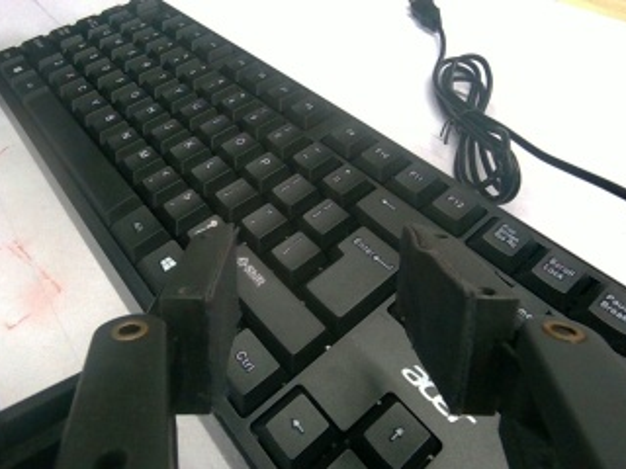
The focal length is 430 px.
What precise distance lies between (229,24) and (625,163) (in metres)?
0.260

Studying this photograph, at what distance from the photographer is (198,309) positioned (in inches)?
2.72

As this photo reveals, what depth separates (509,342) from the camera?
0.073 metres

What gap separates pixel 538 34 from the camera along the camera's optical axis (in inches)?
11.73

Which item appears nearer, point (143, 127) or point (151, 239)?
point (151, 239)

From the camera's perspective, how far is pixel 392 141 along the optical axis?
0.635 feet

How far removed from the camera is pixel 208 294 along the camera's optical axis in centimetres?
7.1

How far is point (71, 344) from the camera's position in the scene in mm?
151

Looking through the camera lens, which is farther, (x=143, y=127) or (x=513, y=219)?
(x=143, y=127)

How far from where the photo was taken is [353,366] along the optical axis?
0.430 ft

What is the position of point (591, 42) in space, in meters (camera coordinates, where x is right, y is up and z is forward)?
(0.182, 0.127, 0.292)

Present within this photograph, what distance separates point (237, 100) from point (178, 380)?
0.551 feet

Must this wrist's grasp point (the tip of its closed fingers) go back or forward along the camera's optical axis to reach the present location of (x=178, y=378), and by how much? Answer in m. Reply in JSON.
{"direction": "back", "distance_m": 0.042}

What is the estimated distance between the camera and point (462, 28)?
0.995ft

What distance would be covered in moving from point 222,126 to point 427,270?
143mm

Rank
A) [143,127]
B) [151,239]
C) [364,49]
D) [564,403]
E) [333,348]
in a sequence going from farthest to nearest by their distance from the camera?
[364,49]
[143,127]
[151,239]
[333,348]
[564,403]

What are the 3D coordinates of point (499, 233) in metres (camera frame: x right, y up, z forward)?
(0.066, 0.000, 0.157)

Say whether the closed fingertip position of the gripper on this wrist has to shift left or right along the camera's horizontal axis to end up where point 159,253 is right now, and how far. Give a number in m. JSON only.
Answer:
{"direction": "left", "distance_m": 0.057}

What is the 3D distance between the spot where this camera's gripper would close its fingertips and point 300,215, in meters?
0.057

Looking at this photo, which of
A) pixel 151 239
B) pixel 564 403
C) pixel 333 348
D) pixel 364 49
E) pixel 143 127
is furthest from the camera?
pixel 364 49

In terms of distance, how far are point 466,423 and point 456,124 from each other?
152mm

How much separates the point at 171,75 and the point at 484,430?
0.217 m

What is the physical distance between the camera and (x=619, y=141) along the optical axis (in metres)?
0.227

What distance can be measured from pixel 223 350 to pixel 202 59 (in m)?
0.212

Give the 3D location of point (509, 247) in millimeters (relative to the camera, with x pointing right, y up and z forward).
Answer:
(68, -4, 152)

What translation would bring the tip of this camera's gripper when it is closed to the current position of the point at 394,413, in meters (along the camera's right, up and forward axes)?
(0.022, -0.043, 0.007)

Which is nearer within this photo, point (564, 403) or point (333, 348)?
point (564, 403)
